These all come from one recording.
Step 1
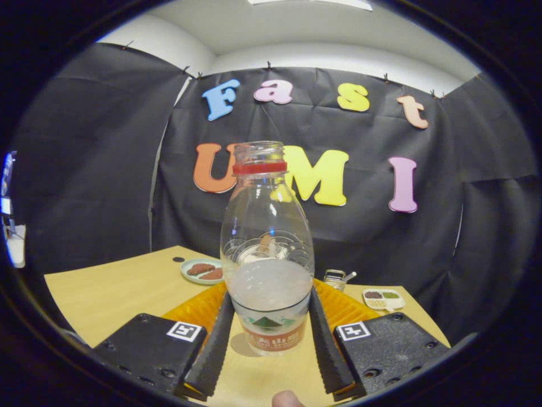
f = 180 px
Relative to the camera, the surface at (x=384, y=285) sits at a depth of 69.8 centimetres.
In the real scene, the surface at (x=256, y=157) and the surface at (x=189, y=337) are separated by 11.2 centimetres, point to point.
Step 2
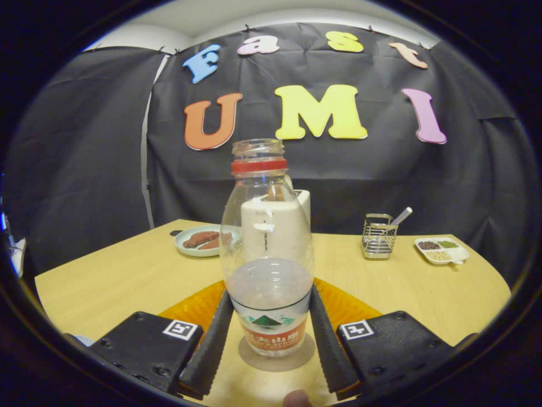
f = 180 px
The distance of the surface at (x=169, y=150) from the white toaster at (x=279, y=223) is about 100.4 centimetres.
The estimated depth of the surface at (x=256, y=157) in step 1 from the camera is 10.0 centimetres.
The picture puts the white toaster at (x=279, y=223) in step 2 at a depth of 10.3 centimetres.
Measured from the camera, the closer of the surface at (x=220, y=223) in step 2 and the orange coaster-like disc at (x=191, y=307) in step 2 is the orange coaster-like disc at (x=191, y=307) in step 2.
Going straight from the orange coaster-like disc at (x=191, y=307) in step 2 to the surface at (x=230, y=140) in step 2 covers 77.5 centimetres.
